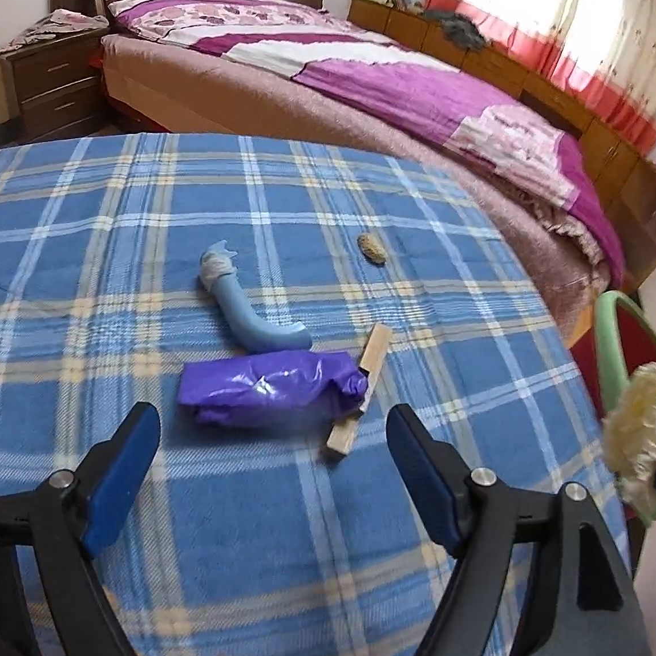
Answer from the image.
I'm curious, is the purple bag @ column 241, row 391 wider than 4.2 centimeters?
No.
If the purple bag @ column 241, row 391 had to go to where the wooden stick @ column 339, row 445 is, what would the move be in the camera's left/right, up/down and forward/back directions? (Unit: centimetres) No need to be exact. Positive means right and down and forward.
4, 3, 1
